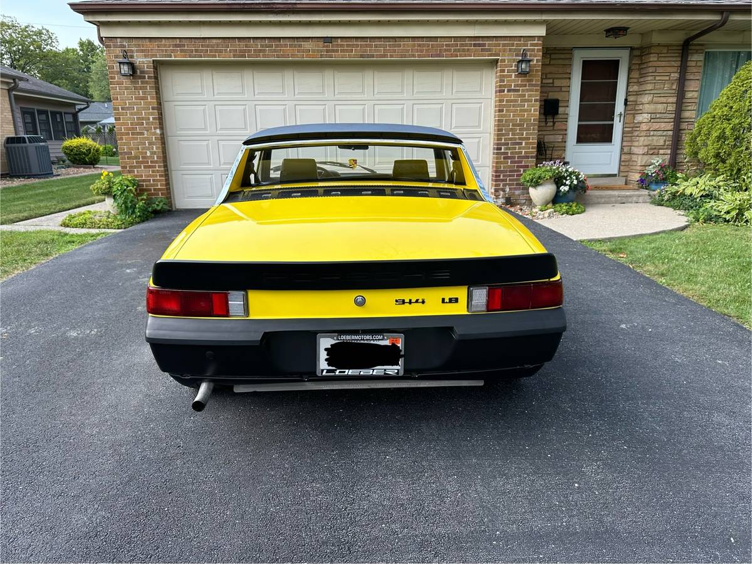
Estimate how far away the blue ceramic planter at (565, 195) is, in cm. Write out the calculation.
Endpoints: (554, 198), (576, 196)
Actual size: about 37.9 cm
Size in the image = sqrt((576 - 554)^2 + (198 - 196)^2) = 22 px
Focal length: about 530 px
Depth = focal length * actual size / size in the image = 530 * 37.9 / 22 = 913.0 cm
